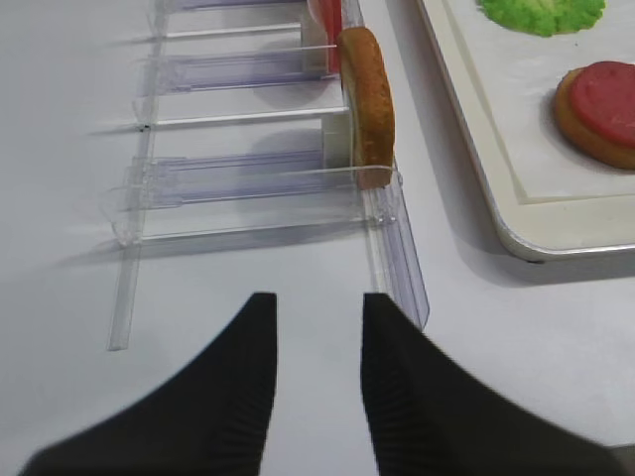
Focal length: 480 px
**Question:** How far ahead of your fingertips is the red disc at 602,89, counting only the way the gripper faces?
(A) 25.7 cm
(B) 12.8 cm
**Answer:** A

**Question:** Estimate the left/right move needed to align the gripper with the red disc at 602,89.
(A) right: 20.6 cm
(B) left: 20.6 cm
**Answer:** A

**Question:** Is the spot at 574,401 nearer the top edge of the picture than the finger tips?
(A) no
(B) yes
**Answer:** A

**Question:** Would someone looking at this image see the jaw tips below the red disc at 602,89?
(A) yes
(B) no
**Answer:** A

